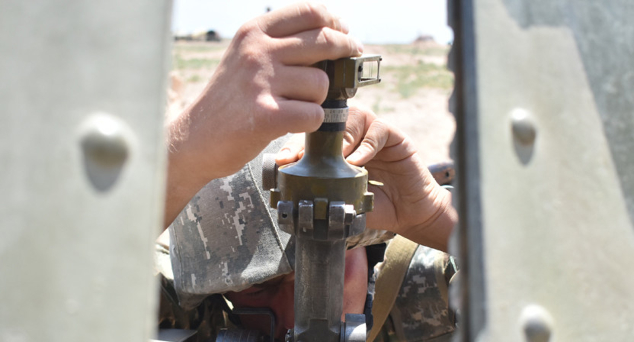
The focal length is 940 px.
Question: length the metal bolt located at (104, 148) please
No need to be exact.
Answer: 25 millimetres

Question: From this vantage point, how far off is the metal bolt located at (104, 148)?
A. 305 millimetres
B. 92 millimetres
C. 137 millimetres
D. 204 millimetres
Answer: A

